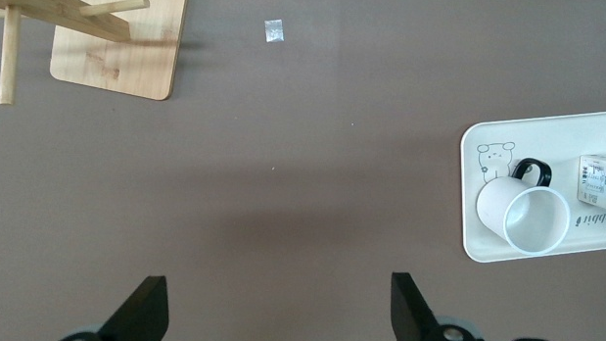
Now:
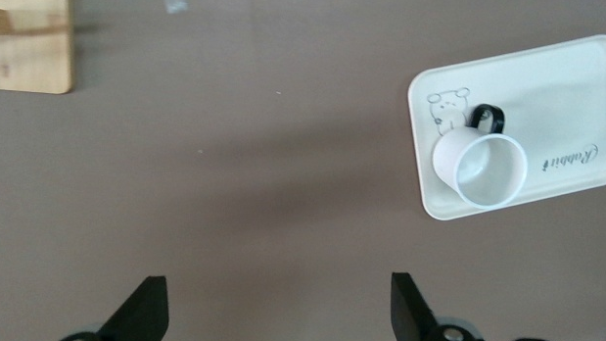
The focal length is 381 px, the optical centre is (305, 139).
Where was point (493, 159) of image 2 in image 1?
[533, 210]
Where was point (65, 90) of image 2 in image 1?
[162, 97]
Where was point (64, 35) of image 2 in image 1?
[172, 49]
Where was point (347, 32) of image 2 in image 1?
[417, 80]
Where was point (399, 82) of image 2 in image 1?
[455, 130]
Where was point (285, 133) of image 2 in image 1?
[350, 162]
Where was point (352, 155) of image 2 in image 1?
[407, 189]
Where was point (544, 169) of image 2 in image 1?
[577, 224]
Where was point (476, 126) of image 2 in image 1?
[520, 178]
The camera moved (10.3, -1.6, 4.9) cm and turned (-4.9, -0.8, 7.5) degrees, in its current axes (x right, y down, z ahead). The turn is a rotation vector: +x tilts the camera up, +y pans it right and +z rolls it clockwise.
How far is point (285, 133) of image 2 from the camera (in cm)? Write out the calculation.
Match in image 1: (350, 162)
Lens distortion: small
Without the rotation = (350, 162) rotated by (4.9, 0.8, -7.5) degrees = (356, 123)
Disparity in x = 356 - 285 = 71 px
Pixels from centre = 356 - 305 = 51 px
Depth = (focal length × move right - pixels from centre × move ahead) / disparity = (381 × 10.3 - 51 × 4.9) / 71 = (3924.3 - 249.9) / 71 = 3674.4 / 71 = 51.8 cm
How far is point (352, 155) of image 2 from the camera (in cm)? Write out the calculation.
Match in image 1: (407, 189)
Lens distortion: small
Without the rotation = (407, 189) rotated by (4.9, 0.8, -7.5) degrees = (416, 142)
Disparity in x = 416 - 352 = 64 px
Pixels from centre = 416 - 305 = 111 px
Depth = (focal length × move right - pixels from centre × move ahead) / disparity = (381 × 10.3 - 111 × 4.9) / 64 = (3924.3 - 543.9) / 64 = 3380.4 / 64 = 52.8 cm
